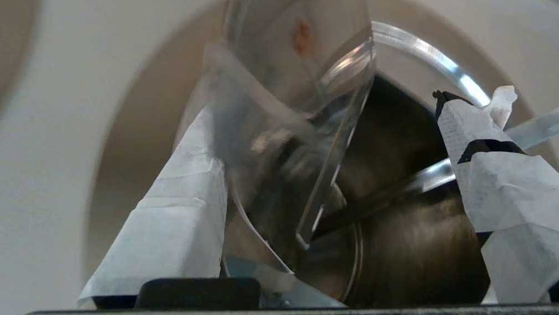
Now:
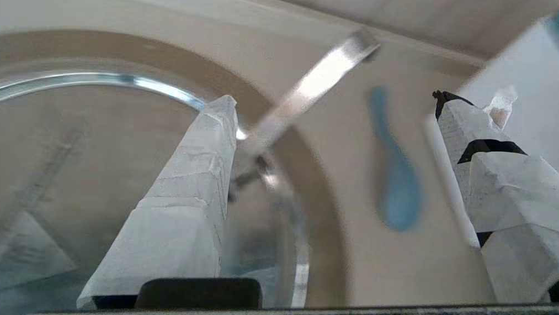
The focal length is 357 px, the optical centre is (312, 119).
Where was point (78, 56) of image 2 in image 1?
[376, 22]
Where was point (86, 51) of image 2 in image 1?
[381, 19]
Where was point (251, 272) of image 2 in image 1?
hidden
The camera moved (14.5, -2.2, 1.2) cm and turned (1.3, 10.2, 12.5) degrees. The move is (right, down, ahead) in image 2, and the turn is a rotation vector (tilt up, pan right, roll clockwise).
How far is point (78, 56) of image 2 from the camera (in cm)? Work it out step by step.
In image 1: (376, 22)
Lens distortion: small
With the camera's turn undone = (376, 22) rotated by (-1.3, -10.2, -12.5) degrees = (291, 27)
Disparity in x = 291 - 78 = 213 px
Pixels from centre = 291 - 312 = -21 px
Depth = (focal length · move right - pixels from centre · move ahead) / disparity = (357 · 14.5 - (-21) · 1.2) / 213 = (5176.5 - (-25.2)) / 213 = 5201.7 / 213 = 24.4 cm
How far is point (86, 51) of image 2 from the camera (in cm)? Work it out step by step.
In image 1: (381, 19)
Lens distortion: small
With the camera's turn undone = (381, 19) rotated by (-1.3, -10.2, -12.5) degrees = (295, 23)
Disparity in x = 295 - 86 = 209 px
Pixels from centre = 295 - 312 = -17 px
Depth = (focal length · move right - pixels from centre · move ahead) / disparity = (357 · 14.5 - (-17) · 1.2) / 209 = (5176.5 - (-20.4)) / 209 = 5196.9 / 209 = 24.9 cm
